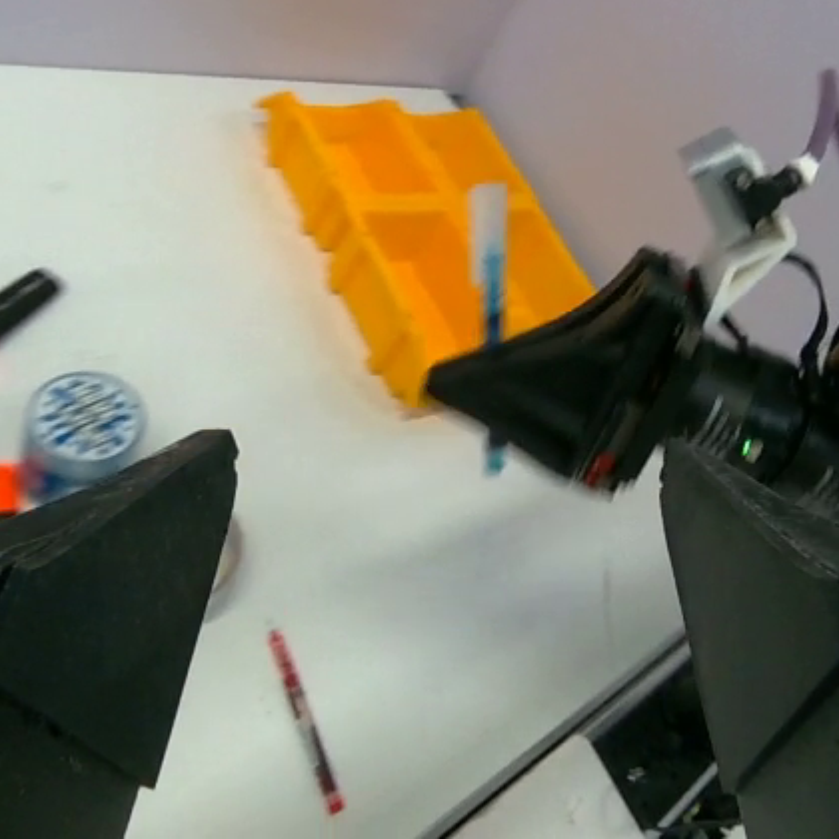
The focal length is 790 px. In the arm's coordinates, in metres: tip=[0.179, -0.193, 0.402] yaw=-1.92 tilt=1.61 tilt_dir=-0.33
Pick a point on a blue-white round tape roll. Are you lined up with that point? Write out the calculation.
Blue-white round tape roll: at (86, 418)
Spot straight below the gripper: (79, 832)
Offset right in the image ≈ -0.071 m
Offset up in the image ≈ 0.195 m
Image right, in the arm's axes = (cos(yaw), sin(yaw)) = (cos(-1.92), sin(-1.92)) = (-0.342, -0.940)
Image up, in the arm's axes = (-sin(yaw), cos(yaw)) = (0.940, -0.342)
Move = offset right × image right + offset up × image up = -0.071 × (-0.342, -0.940) + 0.195 × (0.940, -0.342) = (0.208, 0.000) m
Target = tip + move = (0.179, -0.193) + (0.208, 0.000) = (0.387, -0.193) m
Length of the move = √(0.208² + 0.000²) = 0.208 m
Lined up (within 0.02 m)? 0.208 ≥ 0.02, so no
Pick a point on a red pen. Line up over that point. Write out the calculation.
Red pen: at (278, 644)
Spot straight below the gripper: (79, 832)
Offset right in the image ≈ 0.085 m
Offset up in the image ≈ 0.116 m
Image right, in the arm's axes = (cos(yaw), sin(yaw)) = (cos(-1.92), sin(-1.92)) = (-0.342, -0.940)
Image up, in the arm's axes = (-sin(yaw), cos(yaw)) = (0.940, -0.342)
Move = offset right × image right + offset up × image up = 0.085 × (-0.342, -0.940) + 0.116 × (0.940, -0.342) = (0.080, -0.120) m
Target = tip + move = (0.179, -0.193) + (0.080, -0.120) = (0.259, -0.313) m
Length of the move = √(0.080² + (-0.120)²) = 0.144 m
Already lined up (within 0.02 m)? 0.144 ≥ 0.02, so no
